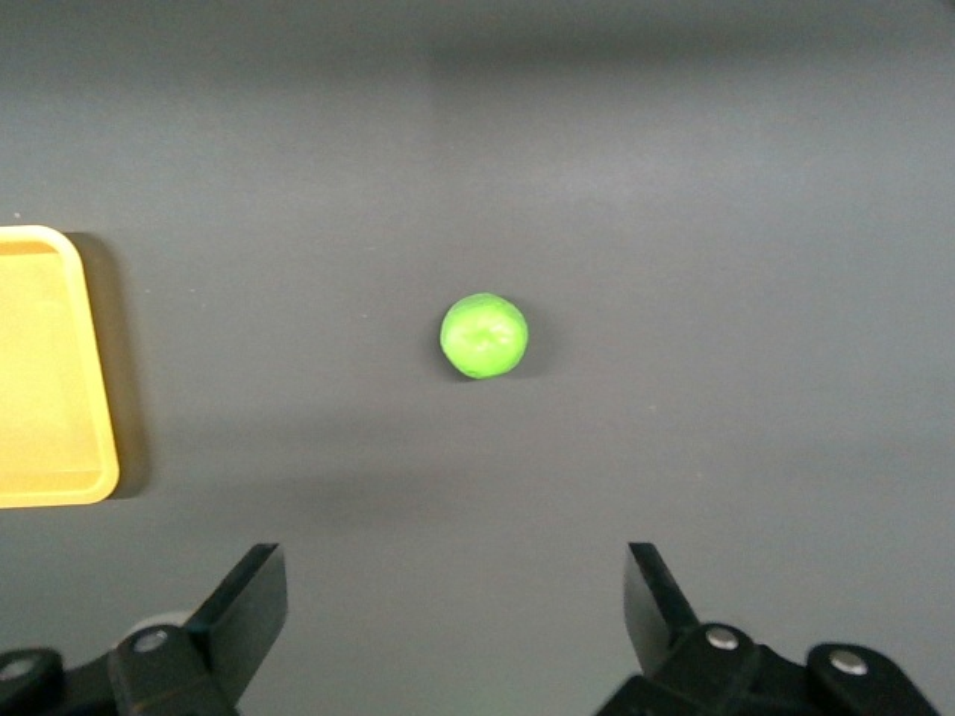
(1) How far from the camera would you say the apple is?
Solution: around 476 millimeters
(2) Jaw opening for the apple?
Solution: around 74 millimeters
